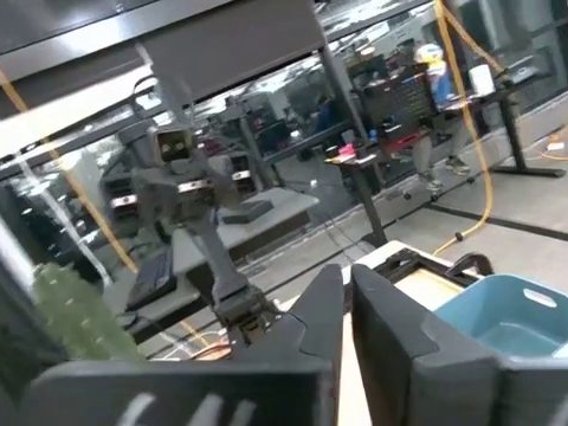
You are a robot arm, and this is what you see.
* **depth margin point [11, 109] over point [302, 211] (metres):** 2.06
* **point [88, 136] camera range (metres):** 3.39
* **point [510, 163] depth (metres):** 3.42
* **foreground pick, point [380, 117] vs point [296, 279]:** point [380, 117]
